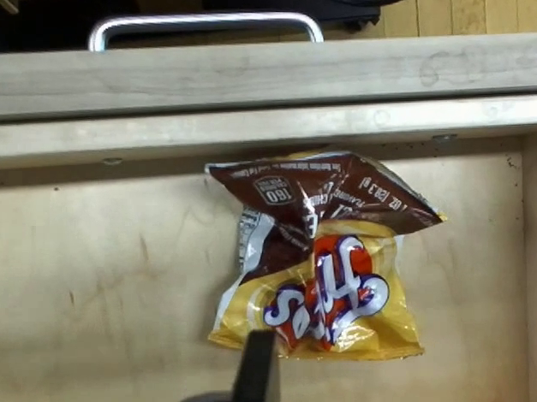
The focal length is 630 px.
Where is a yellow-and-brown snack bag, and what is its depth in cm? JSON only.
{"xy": [333, 209], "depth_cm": 30.1}
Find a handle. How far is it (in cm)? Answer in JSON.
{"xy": [112, 27], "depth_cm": 29.6}
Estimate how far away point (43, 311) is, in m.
0.333
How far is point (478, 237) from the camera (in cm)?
36.3
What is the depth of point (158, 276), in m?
0.340
